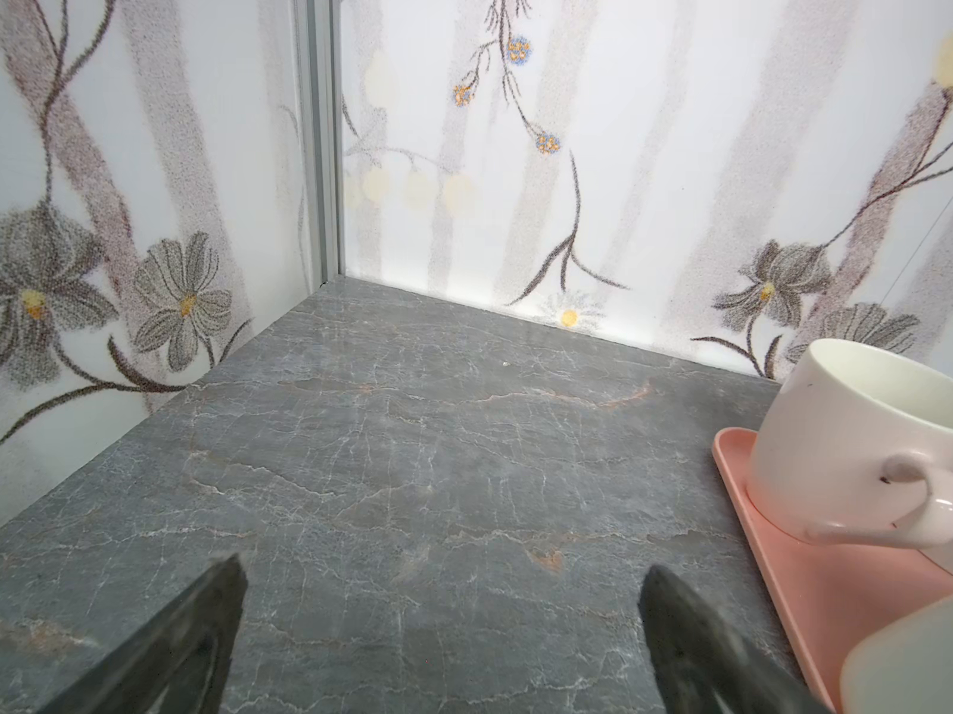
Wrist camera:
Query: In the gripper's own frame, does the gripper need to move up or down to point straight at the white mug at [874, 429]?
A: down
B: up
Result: A: down
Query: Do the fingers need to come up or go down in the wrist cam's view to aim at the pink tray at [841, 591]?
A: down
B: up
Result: A: down
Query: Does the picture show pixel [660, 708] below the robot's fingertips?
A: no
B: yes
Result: B: yes
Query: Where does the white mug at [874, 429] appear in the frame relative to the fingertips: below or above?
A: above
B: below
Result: A: above
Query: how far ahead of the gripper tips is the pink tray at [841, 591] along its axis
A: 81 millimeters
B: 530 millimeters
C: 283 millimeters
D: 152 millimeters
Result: A: 81 millimeters
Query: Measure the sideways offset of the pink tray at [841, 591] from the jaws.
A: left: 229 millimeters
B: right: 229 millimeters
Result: B: right: 229 millimeters
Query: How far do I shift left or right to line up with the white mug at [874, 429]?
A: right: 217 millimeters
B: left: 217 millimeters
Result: A: right: 217 millimeters
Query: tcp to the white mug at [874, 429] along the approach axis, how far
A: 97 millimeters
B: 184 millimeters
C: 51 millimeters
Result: A: 97 millimeters
